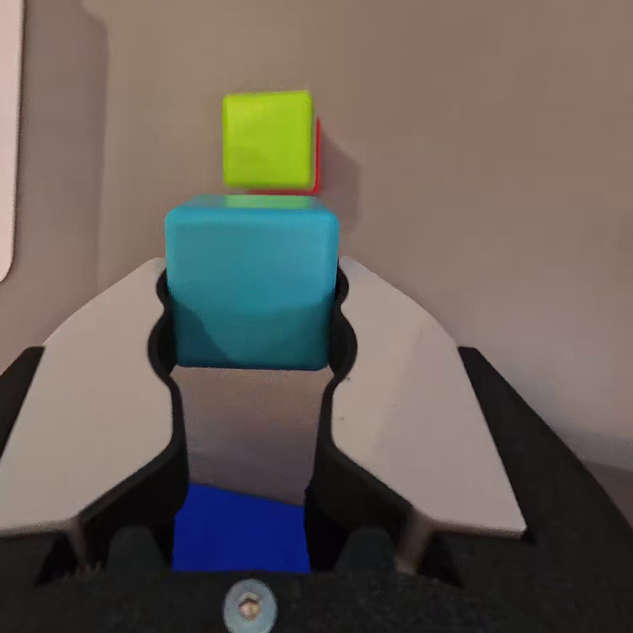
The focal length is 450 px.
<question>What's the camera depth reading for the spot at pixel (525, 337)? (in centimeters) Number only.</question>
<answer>30.3</answer>
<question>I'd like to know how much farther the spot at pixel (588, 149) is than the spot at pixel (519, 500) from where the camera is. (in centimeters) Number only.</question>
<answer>20.6</answer>
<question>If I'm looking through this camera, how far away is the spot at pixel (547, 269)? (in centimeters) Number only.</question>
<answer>29.2</answer>
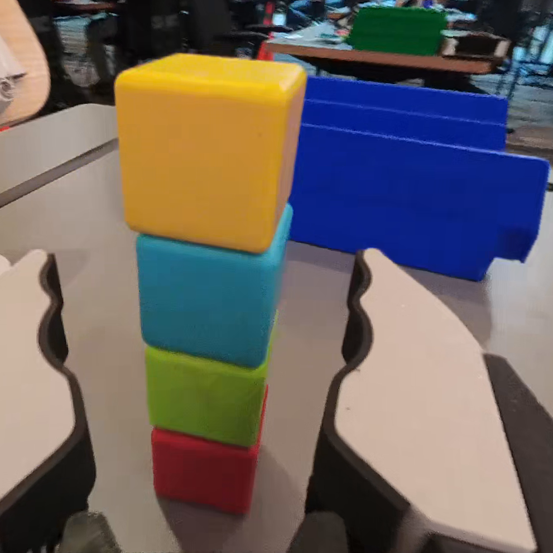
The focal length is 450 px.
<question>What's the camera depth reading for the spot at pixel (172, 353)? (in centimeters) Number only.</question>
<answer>14.5</answer>
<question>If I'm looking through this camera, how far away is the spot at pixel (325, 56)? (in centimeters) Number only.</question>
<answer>163.0</answer>
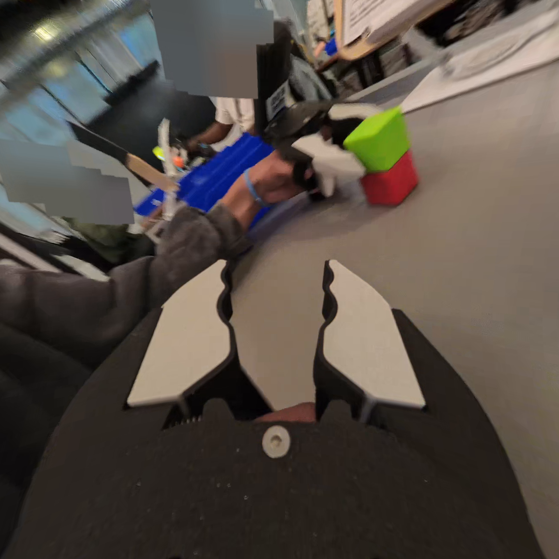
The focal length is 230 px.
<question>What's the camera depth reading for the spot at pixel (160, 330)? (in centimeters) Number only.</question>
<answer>8.1</answer>
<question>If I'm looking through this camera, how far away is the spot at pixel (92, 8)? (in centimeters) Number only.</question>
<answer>311.2</answer>
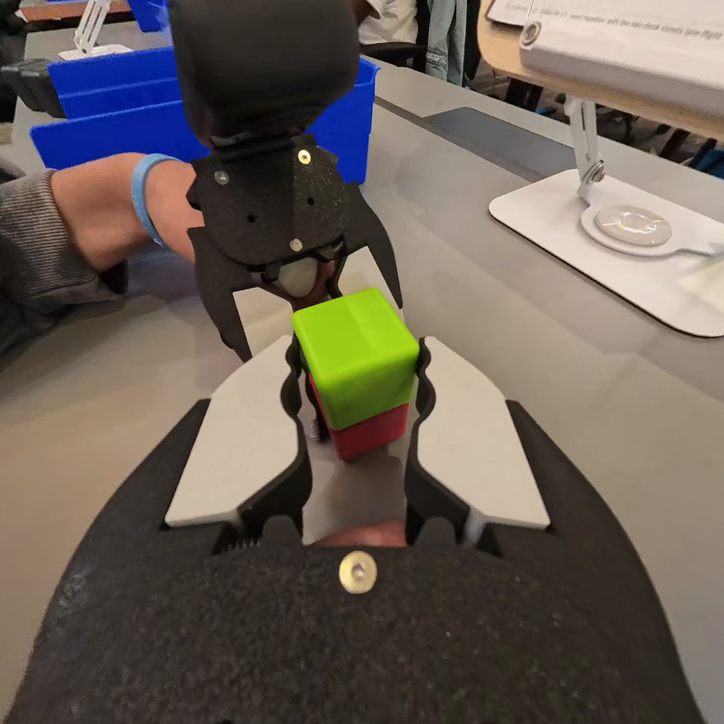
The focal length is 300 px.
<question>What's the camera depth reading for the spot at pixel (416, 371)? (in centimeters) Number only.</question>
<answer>12.6</answer>
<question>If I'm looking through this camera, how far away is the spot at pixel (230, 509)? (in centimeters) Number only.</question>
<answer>6.2</answer>
